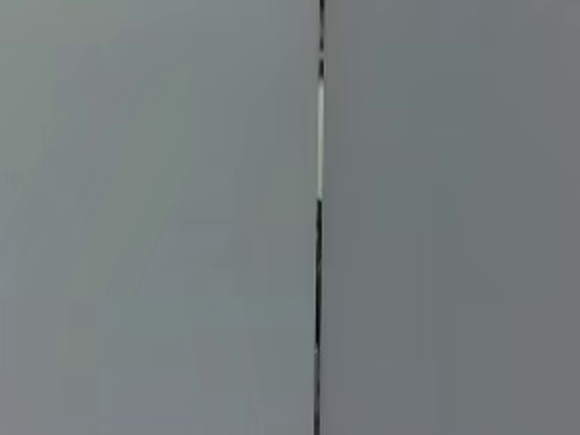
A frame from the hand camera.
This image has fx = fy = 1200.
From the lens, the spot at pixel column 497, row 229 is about 713 millimetres away.
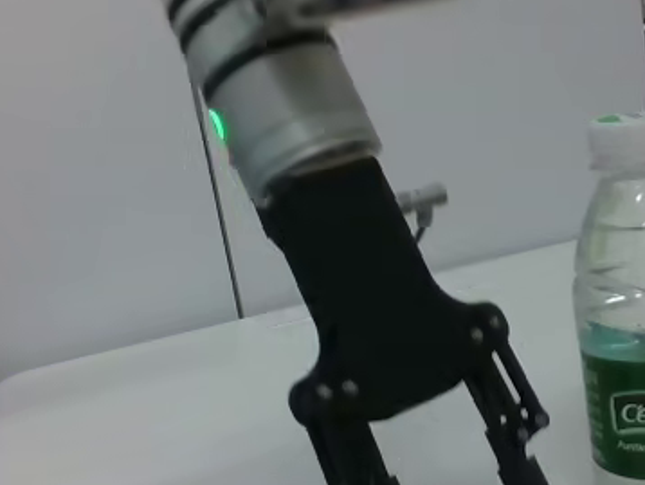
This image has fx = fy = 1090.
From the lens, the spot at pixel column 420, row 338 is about 401 millimetres away.
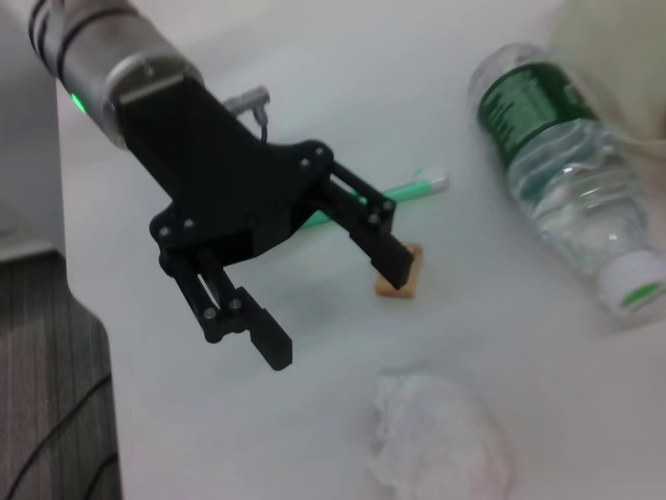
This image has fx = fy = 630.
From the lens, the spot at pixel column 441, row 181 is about 408 millimetres away.
